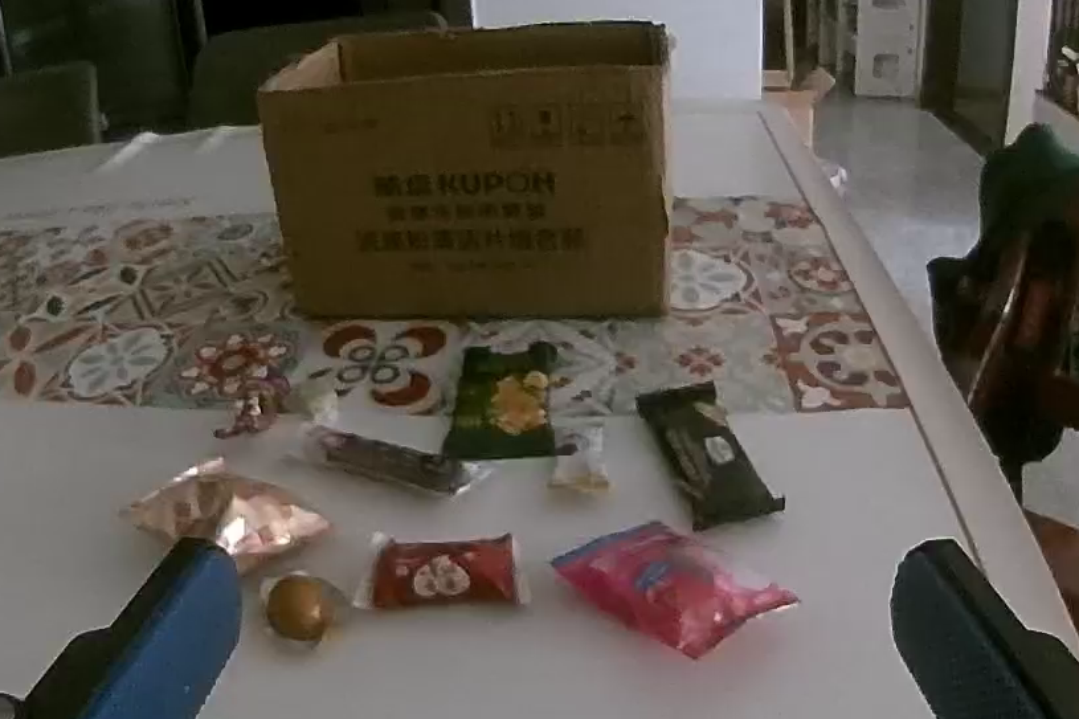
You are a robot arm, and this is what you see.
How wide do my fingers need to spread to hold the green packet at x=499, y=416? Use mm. 46
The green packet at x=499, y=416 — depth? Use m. 0.390
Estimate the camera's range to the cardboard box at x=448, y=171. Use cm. 44.0
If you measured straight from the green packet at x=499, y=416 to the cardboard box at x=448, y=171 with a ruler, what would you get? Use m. 0.140
